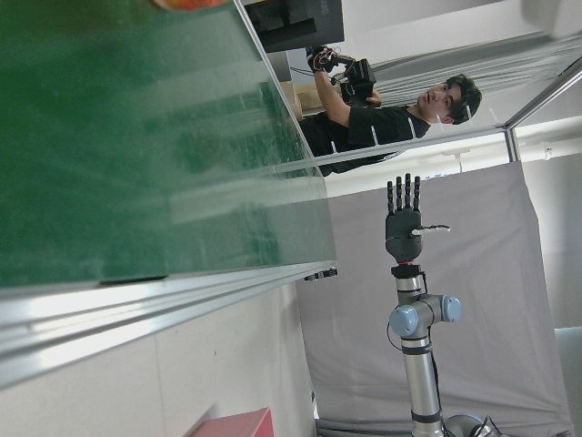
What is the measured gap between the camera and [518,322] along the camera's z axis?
1.562 m

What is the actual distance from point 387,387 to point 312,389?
298 millimetres

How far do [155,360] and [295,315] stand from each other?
3.605 feet

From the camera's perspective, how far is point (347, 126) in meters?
1.878

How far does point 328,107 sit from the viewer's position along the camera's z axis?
1915 millimetres

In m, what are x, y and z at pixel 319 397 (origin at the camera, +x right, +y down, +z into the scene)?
(0.108, 0.714, 1.674)

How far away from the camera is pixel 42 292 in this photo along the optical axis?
0.116m

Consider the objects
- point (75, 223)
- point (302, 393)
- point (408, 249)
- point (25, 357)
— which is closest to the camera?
point (25, 357)

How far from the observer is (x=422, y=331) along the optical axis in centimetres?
114.4

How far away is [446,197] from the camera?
1642 millimetres

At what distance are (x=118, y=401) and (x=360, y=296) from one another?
4.324 feet

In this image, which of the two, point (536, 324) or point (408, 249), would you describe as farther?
point (536, 324)

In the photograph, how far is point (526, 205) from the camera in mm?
1593

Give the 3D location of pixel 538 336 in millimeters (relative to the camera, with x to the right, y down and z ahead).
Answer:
(914, 437, 1552)

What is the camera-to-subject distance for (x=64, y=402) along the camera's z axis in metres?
0.374

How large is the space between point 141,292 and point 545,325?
1.757 metres

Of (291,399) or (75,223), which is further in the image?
(291,399)

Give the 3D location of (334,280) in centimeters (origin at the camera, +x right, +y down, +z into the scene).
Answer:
(17.0, 25.4, 170.5)

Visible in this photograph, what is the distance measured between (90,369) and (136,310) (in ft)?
1.058

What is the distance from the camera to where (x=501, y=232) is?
1.596 meters

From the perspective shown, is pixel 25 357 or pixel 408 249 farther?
pixel 408 249

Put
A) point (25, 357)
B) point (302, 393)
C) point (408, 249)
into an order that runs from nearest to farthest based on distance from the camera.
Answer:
point (25, 357) < point (408, 249) < point (302, 393)

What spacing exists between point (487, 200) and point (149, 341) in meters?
1.444
